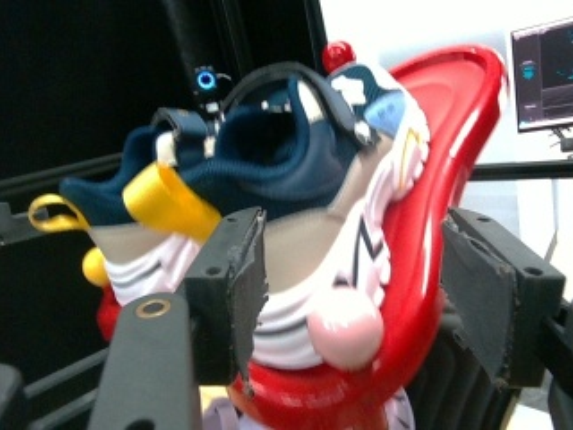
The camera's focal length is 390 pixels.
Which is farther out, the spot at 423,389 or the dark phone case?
no dark phone case in this image

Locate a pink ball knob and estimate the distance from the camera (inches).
346,328, 5.7 inches

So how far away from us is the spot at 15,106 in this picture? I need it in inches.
41.6 inches

